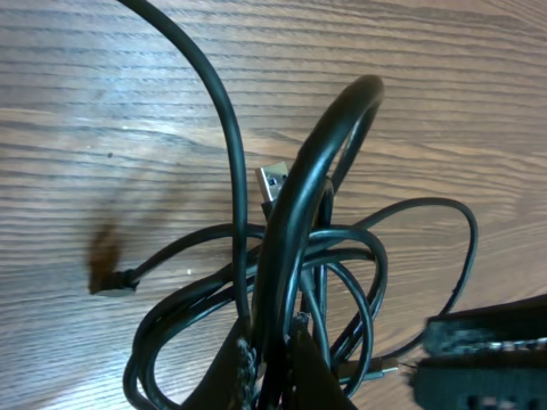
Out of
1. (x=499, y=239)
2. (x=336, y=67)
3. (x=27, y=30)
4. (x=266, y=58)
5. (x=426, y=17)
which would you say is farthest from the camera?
(x=499, y=239)

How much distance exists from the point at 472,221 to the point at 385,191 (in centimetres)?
12.8

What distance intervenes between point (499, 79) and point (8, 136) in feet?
1.250

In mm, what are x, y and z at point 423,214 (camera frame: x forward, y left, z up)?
(316, -129, -8)

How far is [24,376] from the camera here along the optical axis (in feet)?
0.599

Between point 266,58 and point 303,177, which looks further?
point 266,58

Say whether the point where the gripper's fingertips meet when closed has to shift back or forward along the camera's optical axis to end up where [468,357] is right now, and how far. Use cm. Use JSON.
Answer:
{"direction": "forward", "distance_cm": 1.8}

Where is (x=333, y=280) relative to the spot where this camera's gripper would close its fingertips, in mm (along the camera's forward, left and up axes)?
(181, -44, -23)

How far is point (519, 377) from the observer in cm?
10.3

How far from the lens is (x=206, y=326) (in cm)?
22.9

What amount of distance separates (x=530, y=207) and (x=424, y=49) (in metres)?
0.246

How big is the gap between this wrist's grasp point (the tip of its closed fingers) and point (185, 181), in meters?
0.130

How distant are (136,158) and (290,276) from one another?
13.8 cm

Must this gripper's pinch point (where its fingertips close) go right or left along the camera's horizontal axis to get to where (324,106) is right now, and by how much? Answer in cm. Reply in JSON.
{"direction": "right", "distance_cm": 3.3}

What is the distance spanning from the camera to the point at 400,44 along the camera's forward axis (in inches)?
10.62

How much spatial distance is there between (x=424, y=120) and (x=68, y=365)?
293mm

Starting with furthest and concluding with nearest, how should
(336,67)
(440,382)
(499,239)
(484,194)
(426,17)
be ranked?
(499,239) → (484,194) → (426,17) → (336,67) → (440,382)

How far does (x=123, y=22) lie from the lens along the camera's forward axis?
7.01 inches

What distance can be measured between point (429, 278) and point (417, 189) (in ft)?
0.289

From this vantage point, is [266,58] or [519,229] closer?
[266,58]

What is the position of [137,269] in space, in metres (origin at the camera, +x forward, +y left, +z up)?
(0.201, 0.074, -0.035)

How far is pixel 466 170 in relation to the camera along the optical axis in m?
0.337

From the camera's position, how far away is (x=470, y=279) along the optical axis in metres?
0.371

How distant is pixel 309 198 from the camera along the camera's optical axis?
0.269 feet

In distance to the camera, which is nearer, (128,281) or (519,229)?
(128,281)

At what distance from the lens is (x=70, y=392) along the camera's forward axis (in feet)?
0.639

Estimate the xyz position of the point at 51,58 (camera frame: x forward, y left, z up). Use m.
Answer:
(0.166, 0.100, 0.066)
